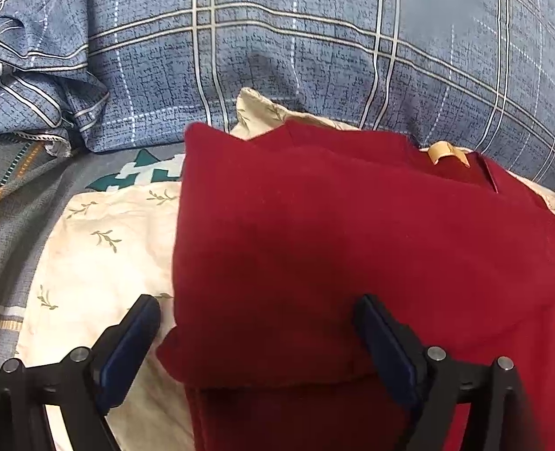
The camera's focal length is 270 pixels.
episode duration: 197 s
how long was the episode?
197 s
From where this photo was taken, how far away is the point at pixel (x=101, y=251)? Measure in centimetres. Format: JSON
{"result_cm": 13.2}
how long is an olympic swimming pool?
50 metres
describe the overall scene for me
A wrist or gripper camera looks down at a pile of soft fabrics, with two dark gripper fingers coming in from the bottom. A folded dark red cloth item sits in the middle on a cream cloth with a small leaf print. Bunched blue plaid fabric runs across the top.
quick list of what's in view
dark red cloth, blue plaid fabric, cream leaf-print cloth, grey patterned fabric, gripper fingers
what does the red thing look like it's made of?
It looks like a soft woven or knit fabric.
